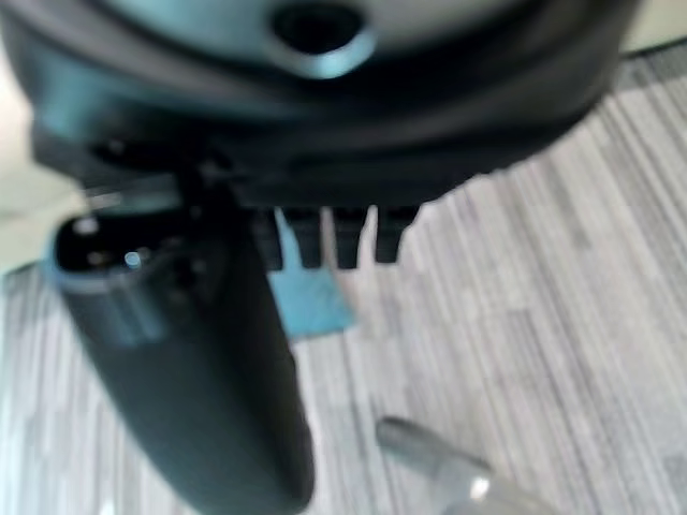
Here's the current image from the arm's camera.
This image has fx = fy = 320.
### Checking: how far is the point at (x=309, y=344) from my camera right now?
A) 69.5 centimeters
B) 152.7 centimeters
A

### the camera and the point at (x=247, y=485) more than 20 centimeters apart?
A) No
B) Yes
A

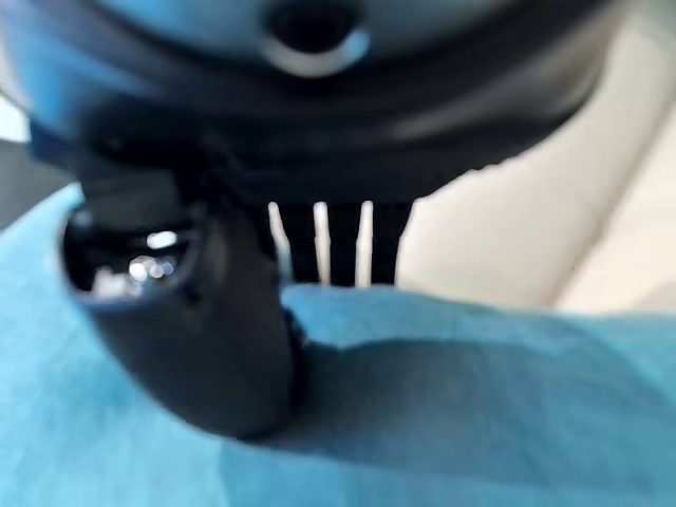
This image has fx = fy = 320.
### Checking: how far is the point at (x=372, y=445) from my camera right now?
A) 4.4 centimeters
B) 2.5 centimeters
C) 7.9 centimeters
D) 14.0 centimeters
C

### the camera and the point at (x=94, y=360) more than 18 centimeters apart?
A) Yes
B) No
B

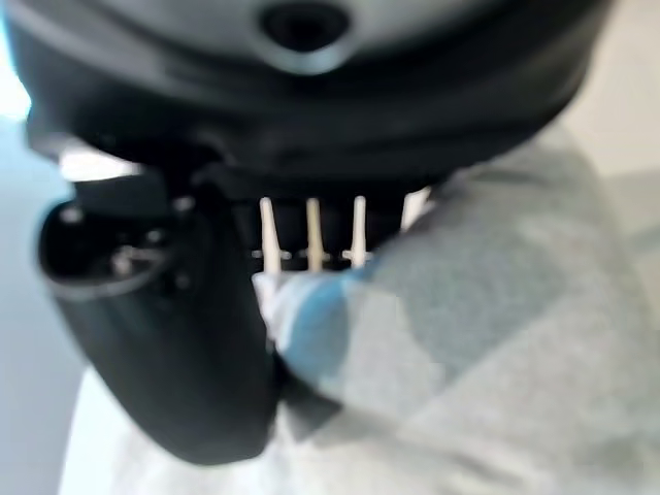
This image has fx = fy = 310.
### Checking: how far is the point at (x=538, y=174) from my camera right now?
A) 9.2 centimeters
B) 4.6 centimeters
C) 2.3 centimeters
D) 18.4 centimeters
A

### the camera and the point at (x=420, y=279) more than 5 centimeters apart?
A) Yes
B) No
A

